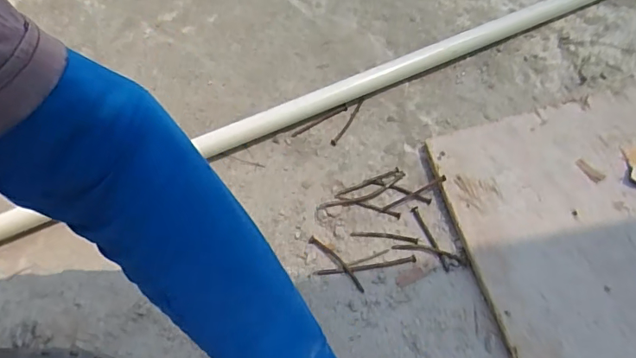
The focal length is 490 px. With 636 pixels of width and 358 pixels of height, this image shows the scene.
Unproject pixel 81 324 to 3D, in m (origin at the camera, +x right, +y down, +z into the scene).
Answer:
(-0.234, 0.144, 0.483)

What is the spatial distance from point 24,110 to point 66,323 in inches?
14.34

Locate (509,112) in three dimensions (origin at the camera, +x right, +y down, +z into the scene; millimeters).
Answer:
(229, -79, 582)

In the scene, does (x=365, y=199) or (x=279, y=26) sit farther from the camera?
(x=279, y=26)

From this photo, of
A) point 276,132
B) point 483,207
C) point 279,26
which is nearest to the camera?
point 483,207

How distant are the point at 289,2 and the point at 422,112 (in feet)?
0.863

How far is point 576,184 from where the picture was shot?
0.501 metres

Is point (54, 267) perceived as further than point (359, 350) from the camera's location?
Yes

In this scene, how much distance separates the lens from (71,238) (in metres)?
0.522

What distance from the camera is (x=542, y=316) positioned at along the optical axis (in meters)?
0.442

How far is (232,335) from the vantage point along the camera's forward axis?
0.259 m

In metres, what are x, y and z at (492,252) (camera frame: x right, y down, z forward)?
(0.169, 0.072, 0.472)

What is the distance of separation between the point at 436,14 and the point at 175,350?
1.741 feet

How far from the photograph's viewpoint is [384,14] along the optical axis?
67.8 centimetres

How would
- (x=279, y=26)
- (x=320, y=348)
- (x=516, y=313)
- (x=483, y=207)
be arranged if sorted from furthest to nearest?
(x=279, y=26) > (x=483, y=207) > (x=516, y=313) > (x=320, y=348)

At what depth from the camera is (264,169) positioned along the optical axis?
1.814 ft

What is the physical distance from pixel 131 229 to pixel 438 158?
368 millimetres

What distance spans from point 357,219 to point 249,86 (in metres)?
0.219

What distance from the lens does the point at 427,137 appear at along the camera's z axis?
0.560 m

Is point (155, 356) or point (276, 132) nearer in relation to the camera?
point (155, 356)

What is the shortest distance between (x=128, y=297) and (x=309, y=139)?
25.9cm

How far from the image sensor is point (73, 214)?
241mm

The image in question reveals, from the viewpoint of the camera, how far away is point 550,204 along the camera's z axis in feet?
1.619
